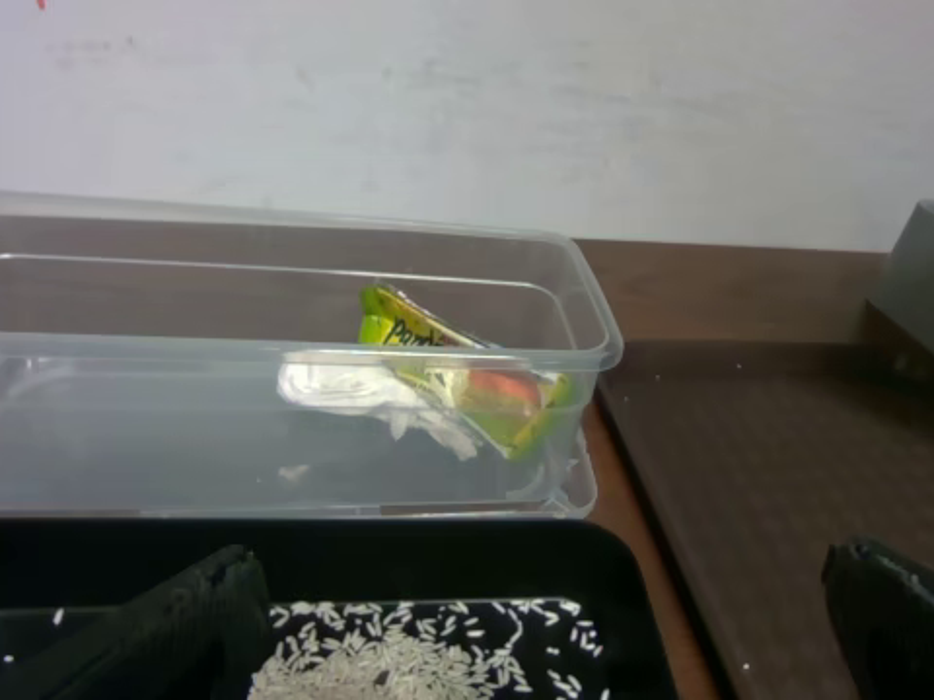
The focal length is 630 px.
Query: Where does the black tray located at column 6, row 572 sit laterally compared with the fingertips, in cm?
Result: Close to 19.9cm to the left.
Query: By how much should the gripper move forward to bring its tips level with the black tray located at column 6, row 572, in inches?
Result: 4.0in from the fingertips.
